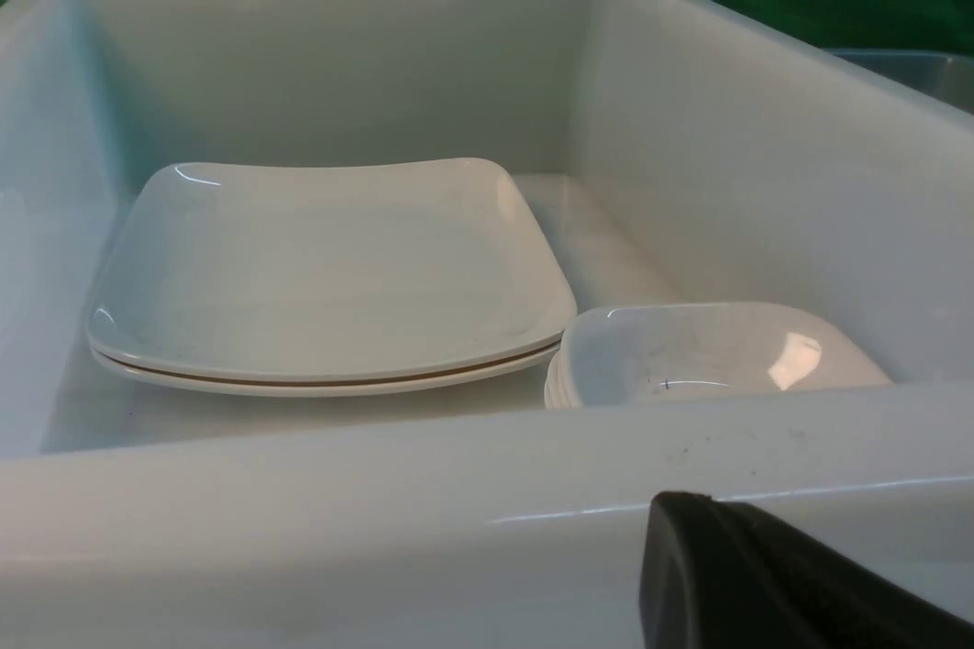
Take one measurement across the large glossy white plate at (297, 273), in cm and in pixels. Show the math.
Actual size ~ 24.6 cm
Edges: (102, 276), (558, 268)
Apparent size = sqrt((558 - 102)**2 + (276 - 268)**2) = 456 px
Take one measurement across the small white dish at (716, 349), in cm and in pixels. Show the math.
Actual size ~ 12.4 cm
Edges: (553, 360), (851, 340)
Apparent size = sqrt((851 - 553)**2 + (360 - 340)**2) = 299 px
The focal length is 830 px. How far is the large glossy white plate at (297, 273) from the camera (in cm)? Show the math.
Depth = focal length * actual size / apparent size = 830 * 24.6 / 456 = 44.8 cm
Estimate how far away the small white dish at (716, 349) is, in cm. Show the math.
Depth = focal length * actual size / apparent size = 830 * 12.4 / 299 = 34.4 cm
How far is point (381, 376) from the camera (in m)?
0.365
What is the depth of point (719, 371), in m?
0.363
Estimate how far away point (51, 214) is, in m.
0.429
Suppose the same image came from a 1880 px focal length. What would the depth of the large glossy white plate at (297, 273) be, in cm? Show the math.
Depth = focal length * actual size / apparent size = 1880 * 24.6 / 456 = 101.4 cm
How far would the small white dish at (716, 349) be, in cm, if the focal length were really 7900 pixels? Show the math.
Depth = focal length * actual size / apparent size = 7900 * 12.4 / 299 = 327.6 cm
